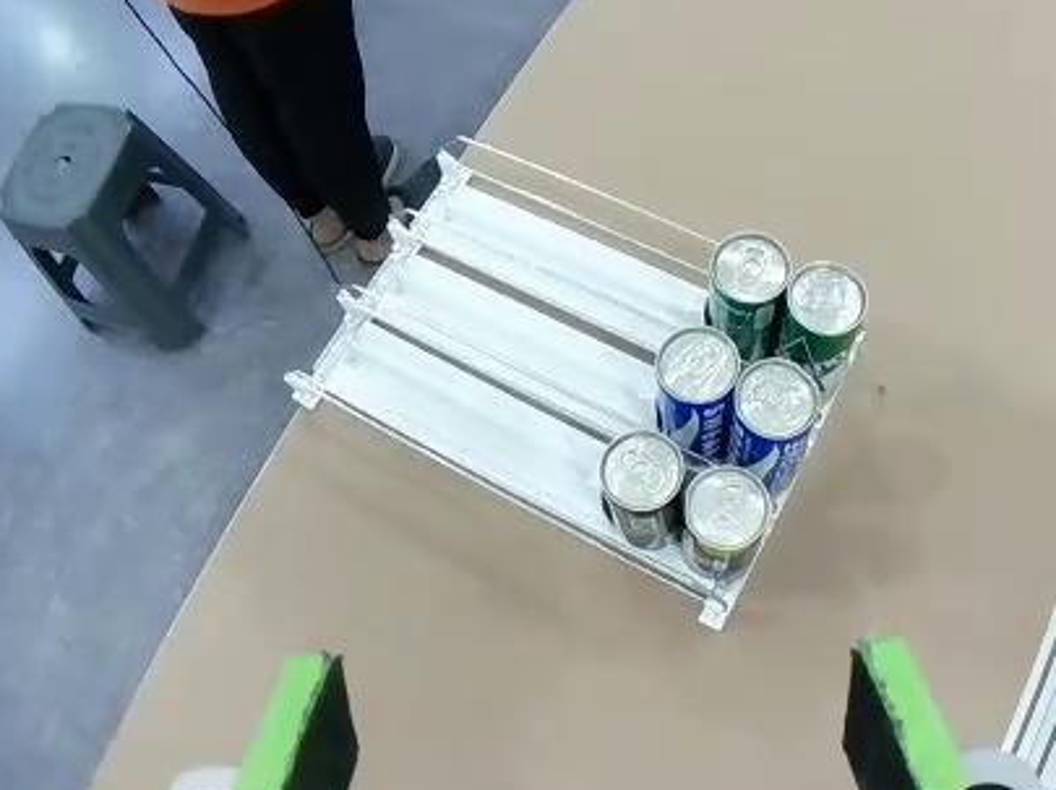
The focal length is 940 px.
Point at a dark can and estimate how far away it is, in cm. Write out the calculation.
Pixel: (780, 397)
Edge pixels: (734, 412), (808, 437)
Apparent size = sqrt((808 - 734)^2 + (437 - 412)^2) = 78 px
Physical size ≈ 4.7 cm
Distance from the camera = focal length * physical size / apparent size = 940 * 4.7 / 78 = 56.6 cm
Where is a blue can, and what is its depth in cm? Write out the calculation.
Pixel: (697, 363)
Edge pixels: (658, 395), (731, 395)
Apparent size = 731 - 658 = 73 px
Physical size ≈ 4.4 cm
Distance from the camera = focal length * physical size / apparent size = 940 * 4.4 / 73 = 56.7 cm
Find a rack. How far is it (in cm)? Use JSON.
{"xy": [501, 340], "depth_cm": 73.4}
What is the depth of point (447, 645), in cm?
65.3
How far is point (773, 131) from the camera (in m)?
0.80
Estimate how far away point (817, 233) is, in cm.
75.6
